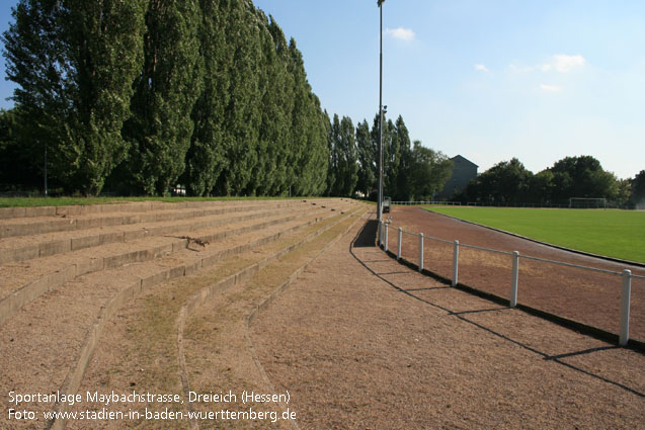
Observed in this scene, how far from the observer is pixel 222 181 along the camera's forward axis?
2245 centimetres

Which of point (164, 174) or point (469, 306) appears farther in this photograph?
point (164, 174)

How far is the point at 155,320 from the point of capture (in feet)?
14.8

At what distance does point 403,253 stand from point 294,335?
967 cm

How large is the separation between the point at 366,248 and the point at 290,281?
735 cm

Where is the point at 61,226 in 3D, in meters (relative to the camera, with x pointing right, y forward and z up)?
(-5.40, 7.33, -0.23)

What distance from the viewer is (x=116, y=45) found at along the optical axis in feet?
39.4

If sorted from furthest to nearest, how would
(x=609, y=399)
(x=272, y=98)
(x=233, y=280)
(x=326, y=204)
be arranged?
(x=326, y=204)
(x=272, y=98)
(x=233, y=280)
(x=609, y=399)

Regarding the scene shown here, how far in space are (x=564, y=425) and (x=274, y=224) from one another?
13.9 metres

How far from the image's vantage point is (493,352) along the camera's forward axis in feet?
15.9

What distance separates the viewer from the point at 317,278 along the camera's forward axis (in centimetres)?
896

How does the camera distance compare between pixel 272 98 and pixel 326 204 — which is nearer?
pixel 272 98

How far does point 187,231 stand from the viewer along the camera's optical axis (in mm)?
10156

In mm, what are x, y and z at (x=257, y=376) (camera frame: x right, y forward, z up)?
(-673, 3684, -1683)

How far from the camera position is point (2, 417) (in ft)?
7.48

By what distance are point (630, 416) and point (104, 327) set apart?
18.2 feet

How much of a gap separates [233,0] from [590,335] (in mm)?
22725

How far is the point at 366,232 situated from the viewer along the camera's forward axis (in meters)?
20.4

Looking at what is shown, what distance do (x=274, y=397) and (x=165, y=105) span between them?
568 inches

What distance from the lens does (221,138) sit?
64.3 feet

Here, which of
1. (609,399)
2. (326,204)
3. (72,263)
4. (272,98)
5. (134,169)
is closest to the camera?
(609,399)

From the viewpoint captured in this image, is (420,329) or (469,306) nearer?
(420,329)

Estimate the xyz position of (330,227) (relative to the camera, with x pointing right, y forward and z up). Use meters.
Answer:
(0.47, 20.44, -0.70)
